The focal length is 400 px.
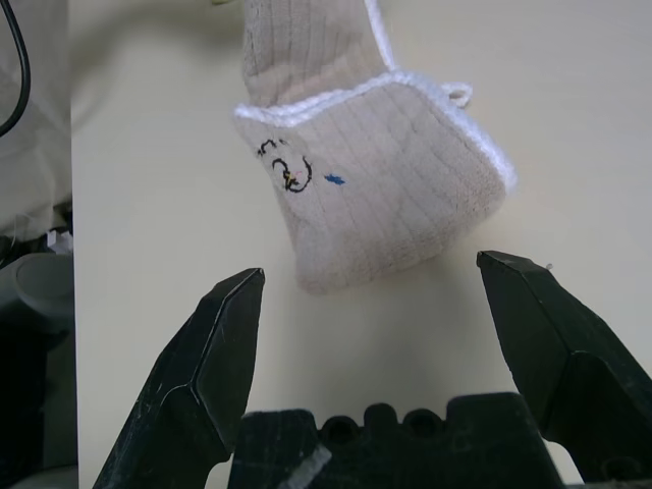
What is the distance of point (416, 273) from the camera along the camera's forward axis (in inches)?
7.81

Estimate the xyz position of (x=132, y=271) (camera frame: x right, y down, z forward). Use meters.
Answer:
(-0.099, 0.014, 0.210)

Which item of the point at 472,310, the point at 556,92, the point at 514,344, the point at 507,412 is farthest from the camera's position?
the point at 556,92

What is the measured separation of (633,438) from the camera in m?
0.066

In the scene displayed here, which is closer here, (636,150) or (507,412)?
(507,412)

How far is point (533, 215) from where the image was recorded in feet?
0.694

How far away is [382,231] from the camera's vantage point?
19.8 centimetres

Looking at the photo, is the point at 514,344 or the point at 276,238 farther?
the point at 276,238

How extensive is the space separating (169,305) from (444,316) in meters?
0.133

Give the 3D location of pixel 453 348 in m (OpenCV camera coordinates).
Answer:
(0.059, 0.047, 0.179)

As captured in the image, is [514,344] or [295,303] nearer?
[514,344]

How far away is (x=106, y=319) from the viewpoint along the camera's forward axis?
0.197 metres

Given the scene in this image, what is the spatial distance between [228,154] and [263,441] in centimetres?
21.0

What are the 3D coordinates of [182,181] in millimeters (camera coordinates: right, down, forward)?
(-82, -37, 239)

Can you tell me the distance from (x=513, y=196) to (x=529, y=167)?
25mm

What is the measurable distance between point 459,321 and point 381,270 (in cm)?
4.3

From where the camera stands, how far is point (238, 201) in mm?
229

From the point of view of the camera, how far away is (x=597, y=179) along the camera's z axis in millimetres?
222

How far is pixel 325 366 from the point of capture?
178 millimetres

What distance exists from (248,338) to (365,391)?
0.081 meters

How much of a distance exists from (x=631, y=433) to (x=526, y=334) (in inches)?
1.22

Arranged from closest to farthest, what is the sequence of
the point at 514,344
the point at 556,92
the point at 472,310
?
the point at 514,344 → the point at 472,310 → the point at 556,92

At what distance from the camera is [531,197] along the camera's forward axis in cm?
21.7
